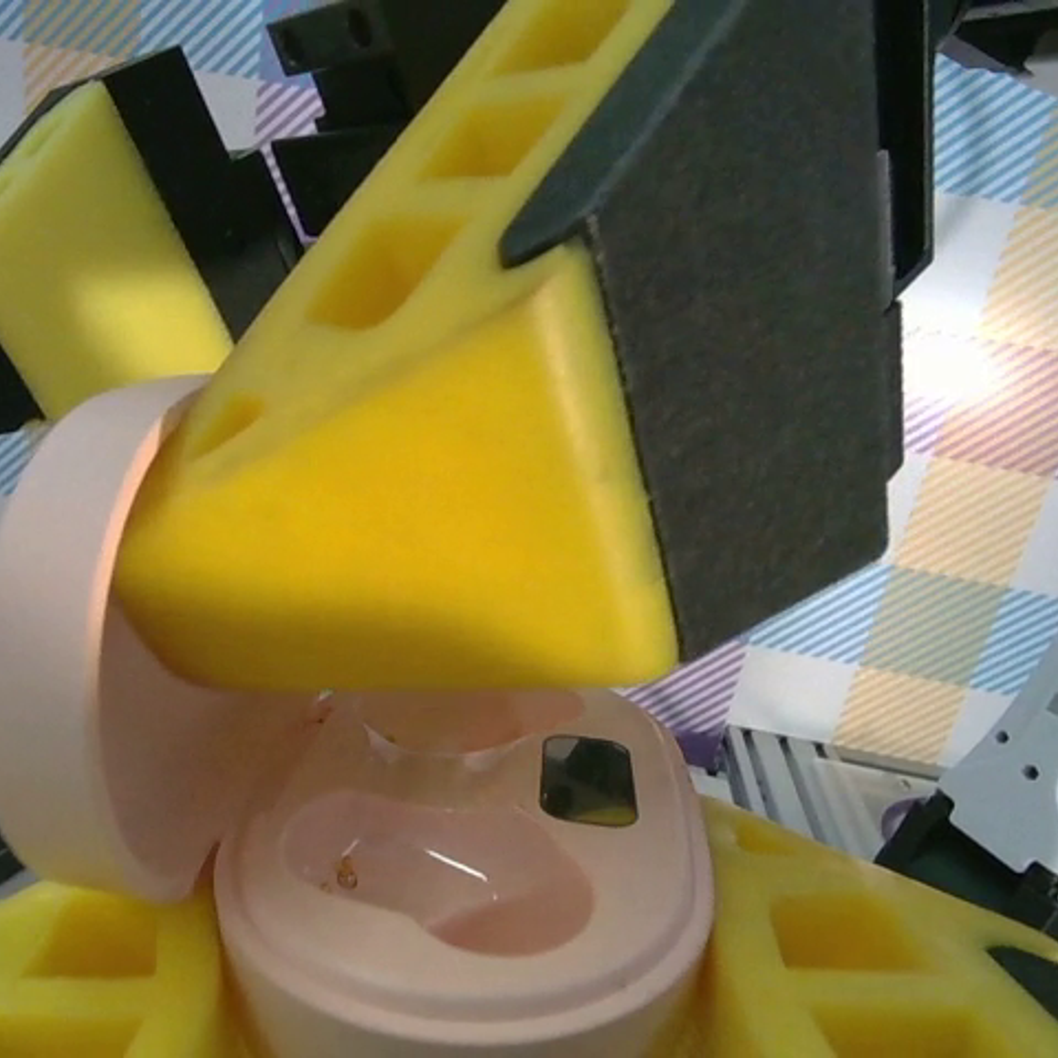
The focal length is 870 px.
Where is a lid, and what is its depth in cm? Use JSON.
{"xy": [115, 765], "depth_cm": 5.8}
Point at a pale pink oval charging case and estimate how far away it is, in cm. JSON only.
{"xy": [439, 887], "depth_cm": 6.5}
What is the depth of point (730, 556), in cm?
6.4
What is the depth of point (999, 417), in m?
0.624
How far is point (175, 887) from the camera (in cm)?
6.3
